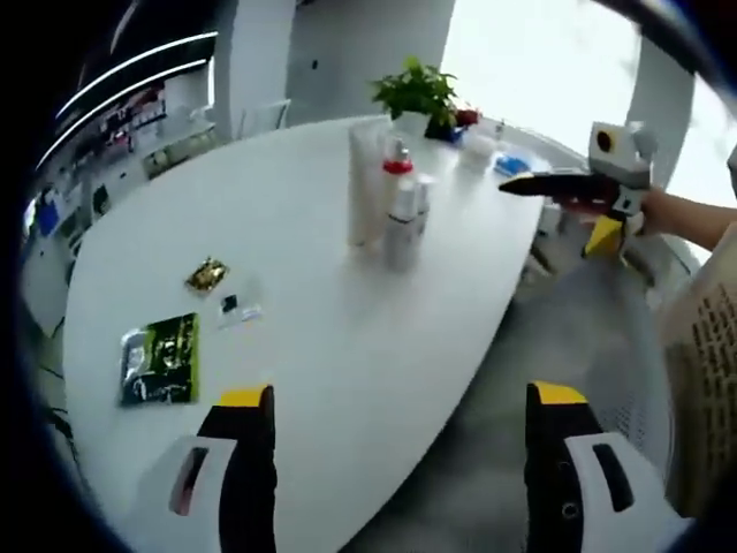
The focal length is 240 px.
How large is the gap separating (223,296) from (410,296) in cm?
24.8

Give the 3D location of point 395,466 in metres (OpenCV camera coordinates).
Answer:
(0.003, 0.160, 0.170)

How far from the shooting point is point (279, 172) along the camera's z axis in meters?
0.540

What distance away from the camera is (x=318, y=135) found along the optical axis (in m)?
0.840

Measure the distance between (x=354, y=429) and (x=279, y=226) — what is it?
0.335 metres

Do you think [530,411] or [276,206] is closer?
[530,411]

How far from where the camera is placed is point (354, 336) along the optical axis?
25.7 centimetres

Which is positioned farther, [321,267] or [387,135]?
[321,267]

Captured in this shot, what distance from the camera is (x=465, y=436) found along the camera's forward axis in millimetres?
209

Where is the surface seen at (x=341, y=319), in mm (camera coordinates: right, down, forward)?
(-58, 41, 270)

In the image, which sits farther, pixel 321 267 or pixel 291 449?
pixel 321 267

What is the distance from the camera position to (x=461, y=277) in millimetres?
345

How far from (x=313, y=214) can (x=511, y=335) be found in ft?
1.231

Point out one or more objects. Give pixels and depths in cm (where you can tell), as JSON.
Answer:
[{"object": "small sachet", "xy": [238, 309], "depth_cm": 25.5}, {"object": "potted plant", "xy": [420, 95], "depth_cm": 73.9}, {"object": "gold sachet", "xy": [207, 274], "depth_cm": 28.2}, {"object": "green packet", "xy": [160, 358]}, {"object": "round white table", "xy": [346, 311], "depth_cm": 27.9}]

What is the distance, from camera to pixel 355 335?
259mm

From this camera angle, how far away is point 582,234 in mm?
1118

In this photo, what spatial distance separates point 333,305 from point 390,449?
17.2 cm

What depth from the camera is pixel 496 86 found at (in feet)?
4.912
